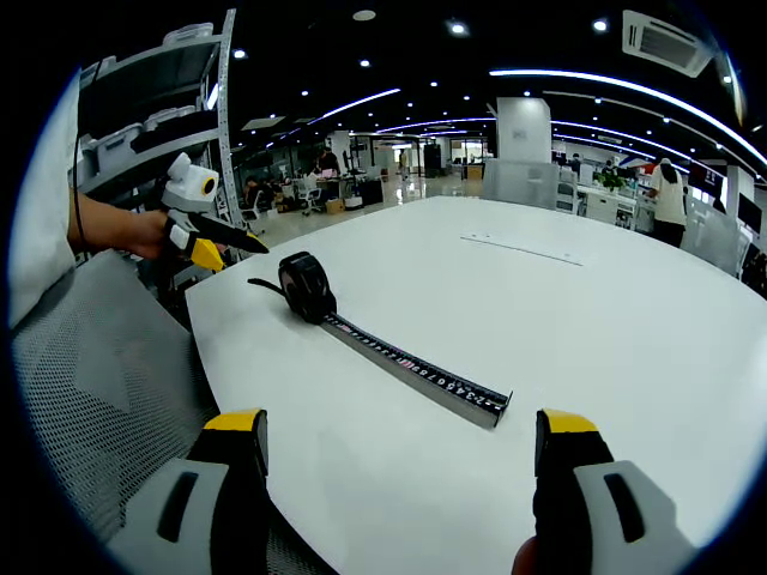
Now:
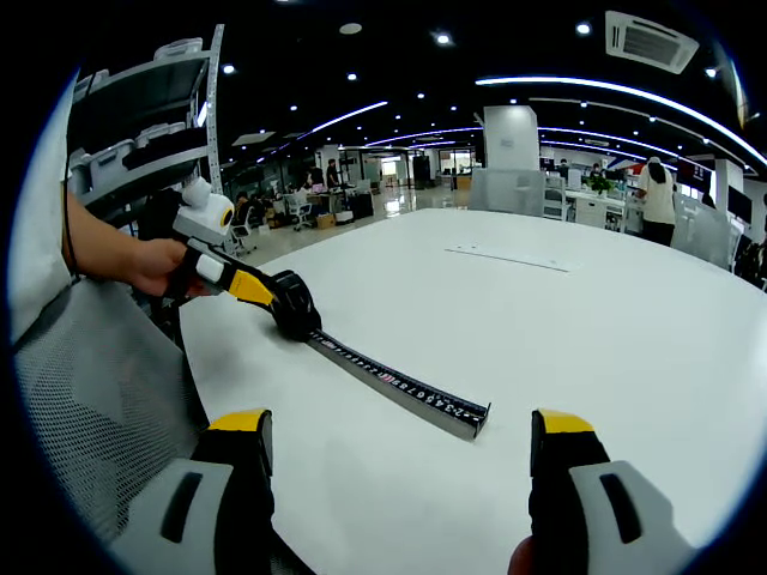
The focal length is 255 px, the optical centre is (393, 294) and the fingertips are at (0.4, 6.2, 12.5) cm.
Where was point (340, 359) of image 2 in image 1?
[357, 344]
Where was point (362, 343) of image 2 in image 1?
[378, 327]
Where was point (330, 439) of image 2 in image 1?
[343, 427]
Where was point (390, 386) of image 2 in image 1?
[409, 372]
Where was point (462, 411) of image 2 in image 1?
[483, 399]
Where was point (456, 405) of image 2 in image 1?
[477, 393]
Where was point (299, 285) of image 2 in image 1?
[315, 267]
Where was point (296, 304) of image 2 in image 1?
[312, 287]
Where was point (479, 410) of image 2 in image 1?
[501, 398]
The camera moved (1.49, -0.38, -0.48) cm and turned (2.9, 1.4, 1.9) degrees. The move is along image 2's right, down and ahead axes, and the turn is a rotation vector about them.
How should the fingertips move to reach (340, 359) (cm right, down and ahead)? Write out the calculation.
Match in image 1: (357, 344)
Lens distortion: too large to triangulate
Estimated depth ~ 27.6 cm
Right of the camera ~ -5.9 cm
Down from the camera ~ 7.4 cm
Offset = (right, down, depth) - fingertips = (-5.9, 7.4, 27.6) - (0.4, 6.2, 12.5) = (-6.3, 1.2, 15.1) cm
Is that point where the fingertips would close? no
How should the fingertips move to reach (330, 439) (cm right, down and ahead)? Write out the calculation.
Match in image 1: (343, 427)
Lens distortion: too large to triangulate
Estimated depth ~ 19.0 cm
Right of the camera ~ -5.5 cm
Down from the camera ~ 12.5 cm
Offset = (right, down, depth) - fingertips = (-5.5, 12.5, 19.0) - (0.4, 6.2, 12.5) = (-5.9, 6.3, 6.5) cm
Is that point where the fingertips would close? no
